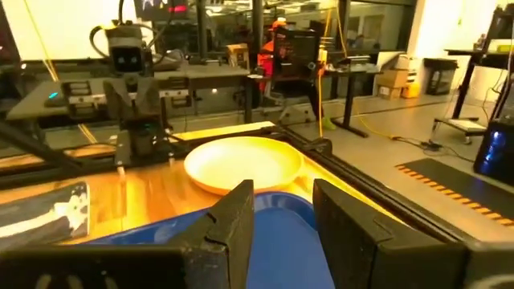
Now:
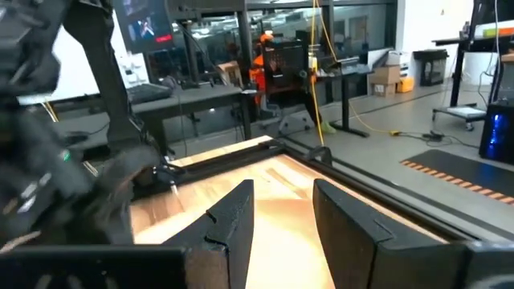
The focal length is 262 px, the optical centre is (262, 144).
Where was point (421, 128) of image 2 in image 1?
[420, 136]
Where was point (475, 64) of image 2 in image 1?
[484, 79]
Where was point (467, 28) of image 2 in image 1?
[482, 41]
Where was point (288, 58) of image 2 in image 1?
[299, 47]
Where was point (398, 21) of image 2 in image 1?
[414, 25]
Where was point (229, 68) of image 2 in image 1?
[237, 50]
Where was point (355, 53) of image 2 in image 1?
[365, 52]
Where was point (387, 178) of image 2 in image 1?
[380, 180]
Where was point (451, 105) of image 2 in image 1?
[453, 117]
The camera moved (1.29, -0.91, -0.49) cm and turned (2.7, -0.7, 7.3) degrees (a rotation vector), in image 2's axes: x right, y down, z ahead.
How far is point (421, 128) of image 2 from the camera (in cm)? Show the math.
In image 1: (420, 136)
Lens distortion: small
With the camera's turn undone = (420, 136) rotated by (-2.7, 0.7, -7.3) degrees = (423, 128)
Shift in x = 423 - 421 = 2 px, too small to triangulate
Estimated depth ≈ 308.1 cm
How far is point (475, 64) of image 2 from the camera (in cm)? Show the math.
In image 1: (484, 79)
Lens distortion: small
With the camera's turn undone = (484, 79) rotated by (-2.7, 0.7, -7.3) degrees = (477, 64)
Shift in x = 477 - 475 = 2 px, too small to triangulate
Estimated depth ≈ 354.2 cm
